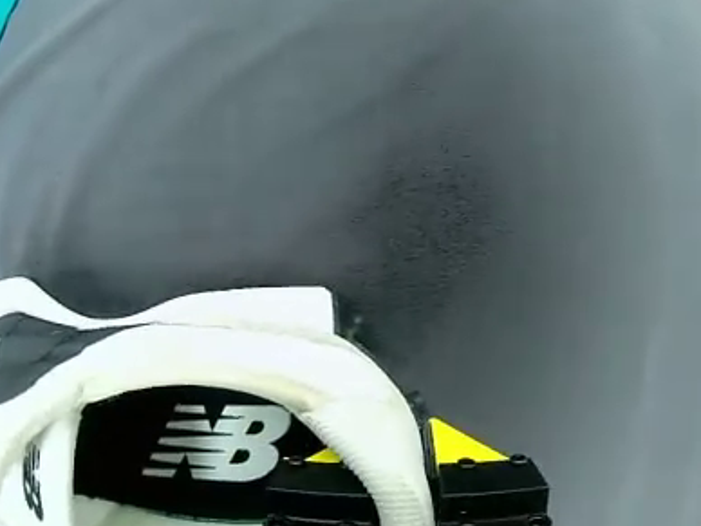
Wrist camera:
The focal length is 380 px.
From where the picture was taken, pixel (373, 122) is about 170 millimetres away.
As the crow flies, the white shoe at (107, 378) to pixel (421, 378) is 134 millimetres.
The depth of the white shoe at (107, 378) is 79 millimetres.
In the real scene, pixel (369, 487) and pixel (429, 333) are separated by 102 millimetres, point to point.
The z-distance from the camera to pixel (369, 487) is 74 millimetres.
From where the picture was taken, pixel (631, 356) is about 162 millimetres away.
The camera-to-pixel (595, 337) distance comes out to 164 millimetres.
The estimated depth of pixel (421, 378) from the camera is 170 millimetres.
